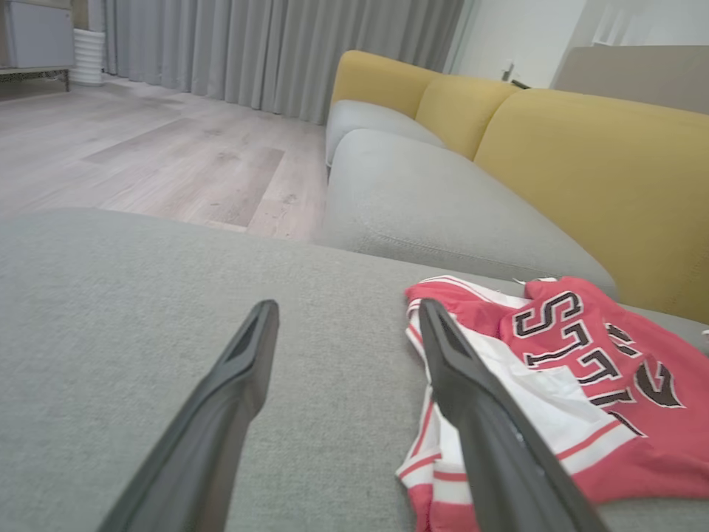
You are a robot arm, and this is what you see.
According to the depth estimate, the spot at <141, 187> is 4.3 feet from the camera.
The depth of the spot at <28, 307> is 0.8 feet.
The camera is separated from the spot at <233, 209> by 4.4 feet.
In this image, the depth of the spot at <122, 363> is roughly 0.7 feet.
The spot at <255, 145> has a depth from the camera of 7.3 feet.
